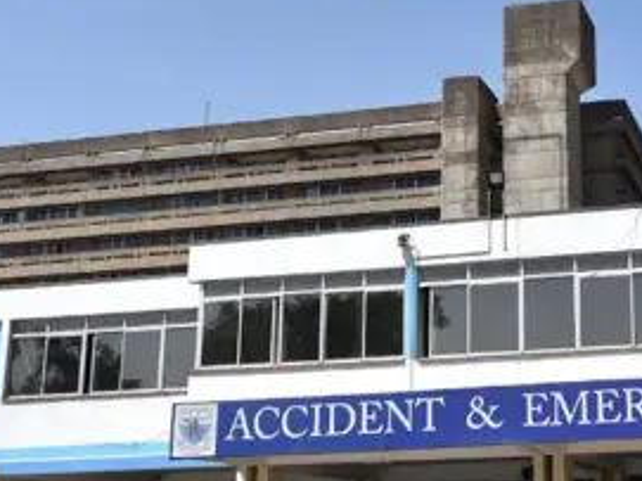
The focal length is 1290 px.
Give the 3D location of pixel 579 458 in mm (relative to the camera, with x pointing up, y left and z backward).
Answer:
(-4468, -5274, -26123)

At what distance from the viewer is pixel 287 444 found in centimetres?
2366

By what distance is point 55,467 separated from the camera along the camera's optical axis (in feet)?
92.0

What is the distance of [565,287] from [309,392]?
520 cm

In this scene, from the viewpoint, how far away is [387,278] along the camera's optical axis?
2453cm

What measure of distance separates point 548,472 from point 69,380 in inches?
414

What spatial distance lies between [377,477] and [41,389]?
7.93m

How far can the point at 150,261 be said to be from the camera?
77053mm

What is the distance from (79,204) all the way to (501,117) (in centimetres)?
2851

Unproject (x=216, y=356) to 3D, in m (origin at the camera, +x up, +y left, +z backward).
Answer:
(-2.25, 2.00, -25.51)

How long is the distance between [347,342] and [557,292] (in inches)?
163

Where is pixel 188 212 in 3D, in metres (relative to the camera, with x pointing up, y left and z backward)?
(1.67, 7.66, -76.61)

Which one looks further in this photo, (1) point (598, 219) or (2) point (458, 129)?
(2) point (458, 129)

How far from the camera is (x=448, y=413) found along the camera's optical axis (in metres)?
22.6

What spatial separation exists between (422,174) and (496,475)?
3923 centimetres

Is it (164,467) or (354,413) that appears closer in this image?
(354,413)

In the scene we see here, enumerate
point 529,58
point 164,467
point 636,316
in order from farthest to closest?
1. point 529,58
2. point 164,467
3. point 636,316

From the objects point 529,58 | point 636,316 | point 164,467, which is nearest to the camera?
point 636,316

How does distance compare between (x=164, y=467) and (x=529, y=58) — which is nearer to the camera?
(x=164, y=467)

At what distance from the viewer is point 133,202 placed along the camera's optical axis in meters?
79.0

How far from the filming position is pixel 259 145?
74615 millimetres

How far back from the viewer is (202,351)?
2559 centimetres

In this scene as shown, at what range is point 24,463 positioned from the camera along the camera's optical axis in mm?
28451
